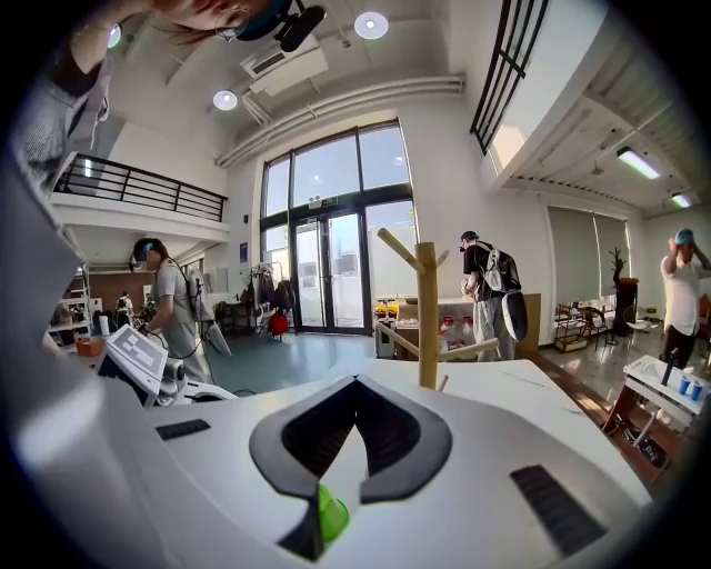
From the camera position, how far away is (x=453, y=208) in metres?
2.293

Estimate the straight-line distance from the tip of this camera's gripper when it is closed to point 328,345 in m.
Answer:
2.895

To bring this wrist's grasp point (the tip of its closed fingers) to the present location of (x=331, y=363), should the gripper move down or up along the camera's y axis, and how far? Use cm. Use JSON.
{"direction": "down", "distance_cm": 97.6}

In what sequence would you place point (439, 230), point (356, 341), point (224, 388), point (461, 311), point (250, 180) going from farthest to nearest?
point (250, 180) → point (356, 341) → point (439, 230) → point (461, 311) → point (224, 388)

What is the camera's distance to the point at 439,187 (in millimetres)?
2331

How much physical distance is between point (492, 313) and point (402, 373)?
147.2 cm

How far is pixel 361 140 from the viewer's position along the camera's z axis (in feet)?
9.366

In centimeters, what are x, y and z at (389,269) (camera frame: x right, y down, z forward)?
(55.2, -32.4, 290.5)

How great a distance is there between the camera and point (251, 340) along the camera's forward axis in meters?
3.032

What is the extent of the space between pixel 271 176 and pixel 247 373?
4366 mm

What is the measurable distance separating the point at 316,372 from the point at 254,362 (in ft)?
3.337

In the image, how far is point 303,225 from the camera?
3314 millimetres

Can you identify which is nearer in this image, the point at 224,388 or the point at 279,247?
the point at 224,388

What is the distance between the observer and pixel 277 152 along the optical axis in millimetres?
3288

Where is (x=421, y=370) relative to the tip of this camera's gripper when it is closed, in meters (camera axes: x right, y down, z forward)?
(0.078, 0.040, 0.064)

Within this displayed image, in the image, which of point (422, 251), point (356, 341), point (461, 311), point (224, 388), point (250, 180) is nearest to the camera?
point (422, 251)

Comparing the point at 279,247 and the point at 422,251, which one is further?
the point at 279,247

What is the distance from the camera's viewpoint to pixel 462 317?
2016 mm

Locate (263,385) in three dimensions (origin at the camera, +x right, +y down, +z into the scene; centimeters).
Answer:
(-107.9, 111.5, 162.7)

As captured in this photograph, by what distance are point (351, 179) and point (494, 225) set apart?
2.675m

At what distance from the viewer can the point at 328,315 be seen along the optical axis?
3.268m

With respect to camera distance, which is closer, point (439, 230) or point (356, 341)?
point (439, 230)

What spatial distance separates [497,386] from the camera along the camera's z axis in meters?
0.347

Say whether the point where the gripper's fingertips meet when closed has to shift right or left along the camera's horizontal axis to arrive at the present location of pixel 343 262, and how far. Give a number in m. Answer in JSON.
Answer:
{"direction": "left", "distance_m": 0.256}

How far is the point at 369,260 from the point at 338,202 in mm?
1295

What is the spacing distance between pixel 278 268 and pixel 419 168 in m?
3.211

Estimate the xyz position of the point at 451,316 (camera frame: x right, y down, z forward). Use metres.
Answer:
(1.250, 0.376, 2.063)
